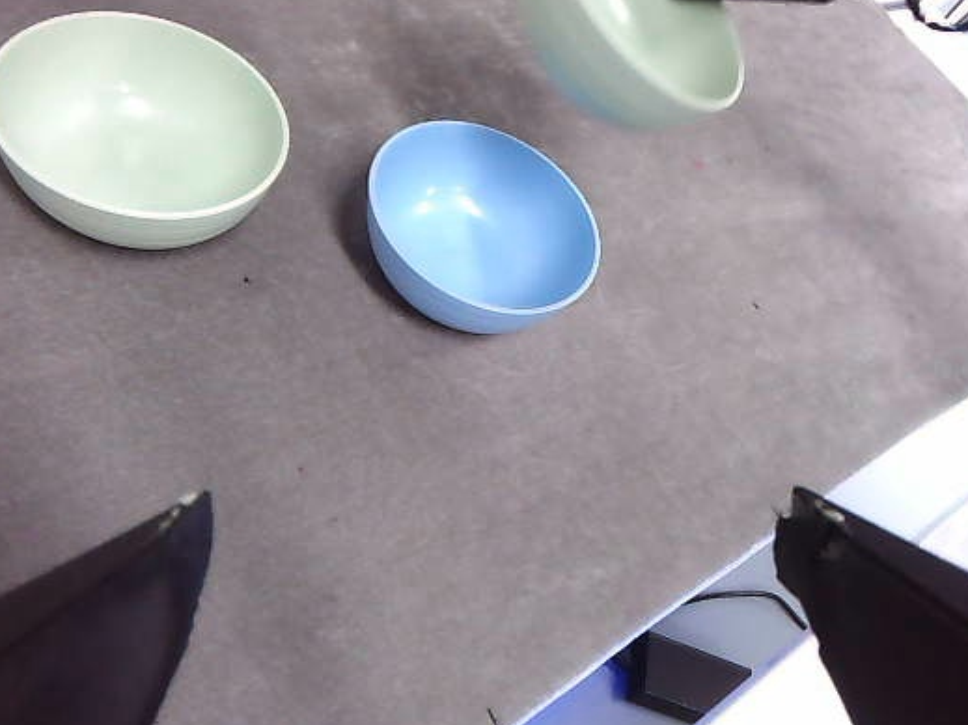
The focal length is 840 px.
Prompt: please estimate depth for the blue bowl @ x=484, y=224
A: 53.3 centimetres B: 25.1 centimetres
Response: A

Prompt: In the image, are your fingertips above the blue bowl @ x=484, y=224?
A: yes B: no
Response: B

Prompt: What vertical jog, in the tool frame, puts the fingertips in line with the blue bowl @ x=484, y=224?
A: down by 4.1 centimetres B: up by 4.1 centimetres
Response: A

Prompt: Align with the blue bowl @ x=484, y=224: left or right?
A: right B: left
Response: B

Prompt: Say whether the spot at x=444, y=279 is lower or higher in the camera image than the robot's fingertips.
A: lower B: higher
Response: B

